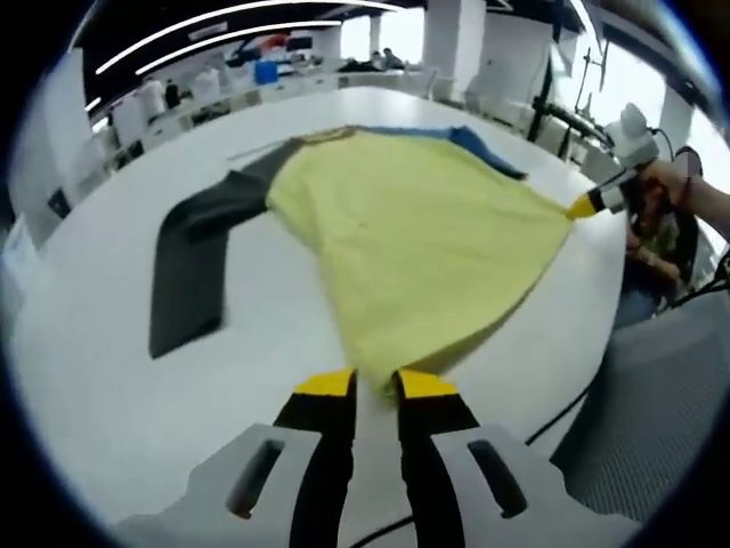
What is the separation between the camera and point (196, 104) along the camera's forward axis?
127.6cm

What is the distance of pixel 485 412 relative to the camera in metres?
0.121

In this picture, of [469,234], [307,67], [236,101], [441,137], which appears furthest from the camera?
[307,67]

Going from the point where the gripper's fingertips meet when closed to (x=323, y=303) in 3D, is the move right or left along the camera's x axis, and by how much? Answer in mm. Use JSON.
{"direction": "left", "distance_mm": 34}

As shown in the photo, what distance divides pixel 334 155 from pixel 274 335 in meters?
0.281

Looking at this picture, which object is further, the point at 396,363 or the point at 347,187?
the point at 347,187

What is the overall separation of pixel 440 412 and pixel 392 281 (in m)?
0.119

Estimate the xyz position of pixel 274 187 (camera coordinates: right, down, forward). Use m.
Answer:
(-0.122, -0.099, 0.268)

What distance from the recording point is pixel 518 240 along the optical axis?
8.89 inches

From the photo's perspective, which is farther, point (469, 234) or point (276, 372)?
point (469, 234)

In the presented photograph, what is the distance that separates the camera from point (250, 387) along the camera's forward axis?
0.128 meters

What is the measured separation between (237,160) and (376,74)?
2.570 metres

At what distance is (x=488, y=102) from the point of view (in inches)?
137.65

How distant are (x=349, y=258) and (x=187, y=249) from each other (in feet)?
0.584

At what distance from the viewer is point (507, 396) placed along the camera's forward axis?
12.7cm

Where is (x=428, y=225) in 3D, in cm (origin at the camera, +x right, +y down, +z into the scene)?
(5.3, -4.2, 23.1)

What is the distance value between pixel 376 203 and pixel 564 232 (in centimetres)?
24.7

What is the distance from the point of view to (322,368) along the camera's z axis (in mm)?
142

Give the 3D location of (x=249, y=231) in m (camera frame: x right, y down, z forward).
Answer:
(-0.128, -0.038, 0.224)

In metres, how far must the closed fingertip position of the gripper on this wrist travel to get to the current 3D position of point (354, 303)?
0.054

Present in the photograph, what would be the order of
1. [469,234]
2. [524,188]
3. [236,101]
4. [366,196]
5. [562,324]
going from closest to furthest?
[562,324]
[469,234]
[366,196]
[524,188]
[236,101]

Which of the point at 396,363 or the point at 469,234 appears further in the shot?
the point at 469,234

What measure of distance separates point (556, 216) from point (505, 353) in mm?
241

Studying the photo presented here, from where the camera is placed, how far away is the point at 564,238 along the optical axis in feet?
0.779

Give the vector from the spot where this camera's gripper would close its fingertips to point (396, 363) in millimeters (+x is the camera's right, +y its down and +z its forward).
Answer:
(16, 7, 15)

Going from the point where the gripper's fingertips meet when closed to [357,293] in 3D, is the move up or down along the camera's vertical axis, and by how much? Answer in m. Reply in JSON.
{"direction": "up", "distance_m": 0.032}

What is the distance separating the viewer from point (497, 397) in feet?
0.417
